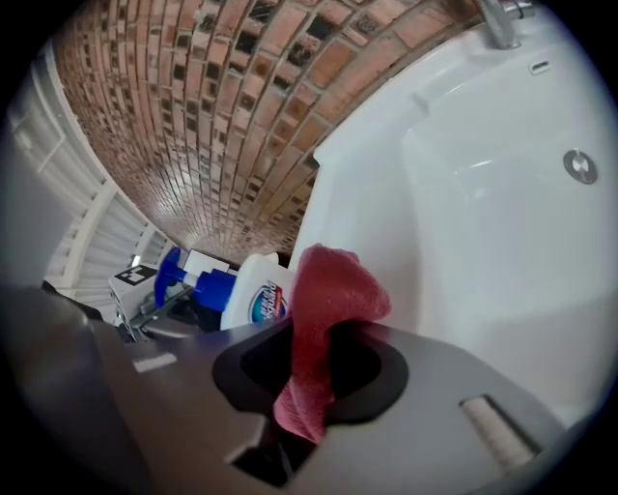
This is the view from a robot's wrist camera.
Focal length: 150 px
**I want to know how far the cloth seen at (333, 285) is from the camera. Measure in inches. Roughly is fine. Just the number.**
3

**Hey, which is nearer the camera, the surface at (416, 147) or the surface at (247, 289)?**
surface at (247, 289)

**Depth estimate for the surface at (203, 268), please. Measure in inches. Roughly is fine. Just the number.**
110

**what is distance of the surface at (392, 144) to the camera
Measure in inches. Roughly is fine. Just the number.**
8

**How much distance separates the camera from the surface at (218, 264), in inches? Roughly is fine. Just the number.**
115

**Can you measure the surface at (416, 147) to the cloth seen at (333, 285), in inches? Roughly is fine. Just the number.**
9

